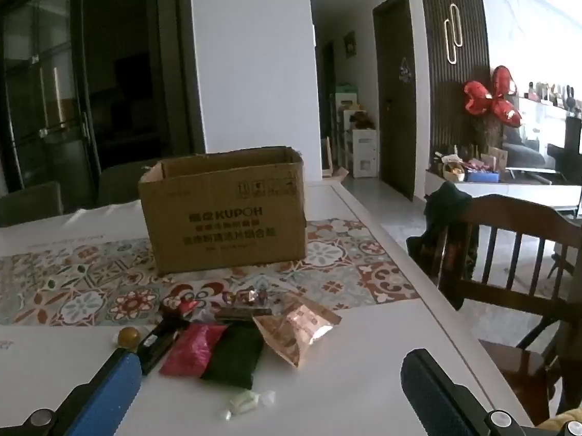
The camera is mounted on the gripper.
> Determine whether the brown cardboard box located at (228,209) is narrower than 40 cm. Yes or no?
Yes
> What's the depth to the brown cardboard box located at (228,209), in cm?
Looks like 42.6 cm.
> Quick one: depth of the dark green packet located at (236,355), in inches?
Roughly 11.7 in.
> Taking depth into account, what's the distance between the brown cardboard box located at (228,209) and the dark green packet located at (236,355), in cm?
They're about 20.8 cm apart.
